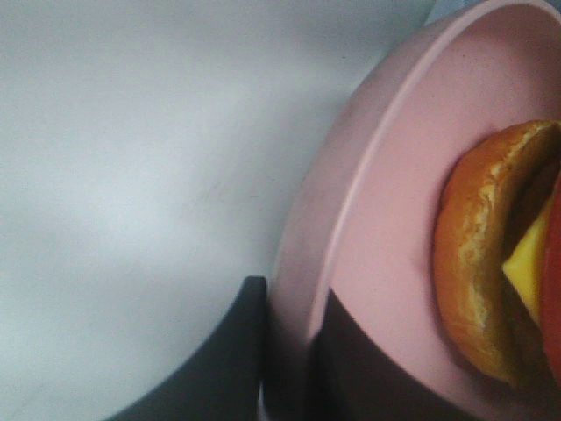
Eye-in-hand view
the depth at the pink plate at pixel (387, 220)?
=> around 151 mm
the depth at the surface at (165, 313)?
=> around 226 mm
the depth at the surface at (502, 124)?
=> around 171 mm
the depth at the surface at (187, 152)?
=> around 217 mm
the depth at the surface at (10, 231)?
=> around 184 mm
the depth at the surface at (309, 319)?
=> around 87 mm
